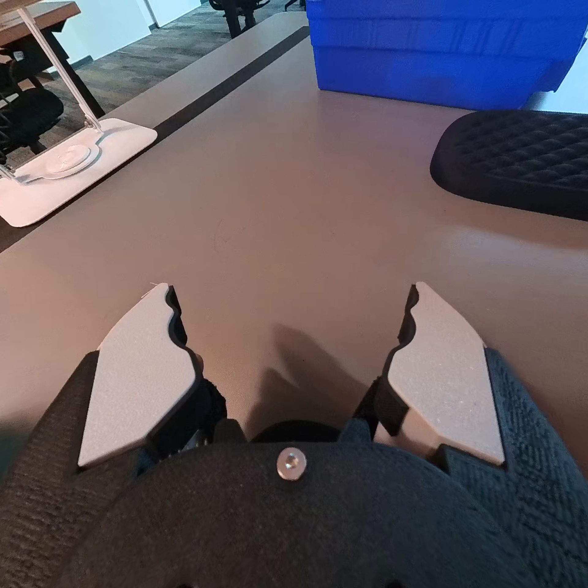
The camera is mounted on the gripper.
**So how far away from us is point column 139, row 39 in this picture in inches? Return JSON.**
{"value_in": 136.2}

**point column 137, row 345 further from lens than point column 293, row 193
Return JSON.**
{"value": false}

**Could you work out the distance between point column 514, row 158 and point column 137, row 345 in inches? Return JSON.**
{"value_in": 12.2}

**Depth check: which is nearer the camera, point column 135, row 7 or point column 461, row 229? Return JSON.**
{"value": "point column 461, row 229"}

